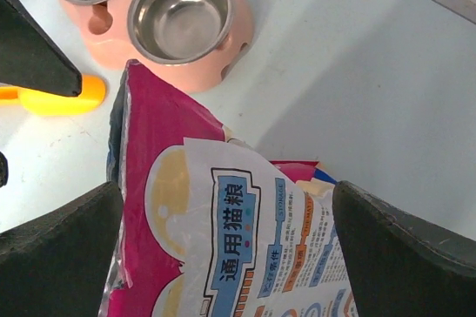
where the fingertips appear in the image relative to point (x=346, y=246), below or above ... Above
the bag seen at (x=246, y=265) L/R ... Right
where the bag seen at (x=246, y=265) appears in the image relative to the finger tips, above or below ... Below
